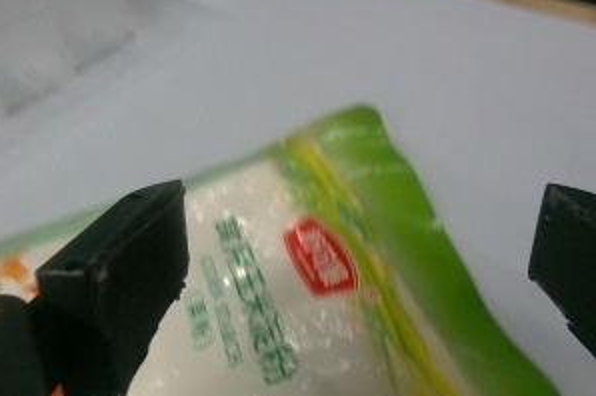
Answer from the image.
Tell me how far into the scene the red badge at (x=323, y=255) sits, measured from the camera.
I'd say 16.3cm.
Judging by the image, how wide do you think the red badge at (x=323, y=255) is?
It measures about 1.8cm.
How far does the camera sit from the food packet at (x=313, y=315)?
14.7cm.
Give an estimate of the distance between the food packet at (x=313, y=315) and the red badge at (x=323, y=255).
2.4cm or so.
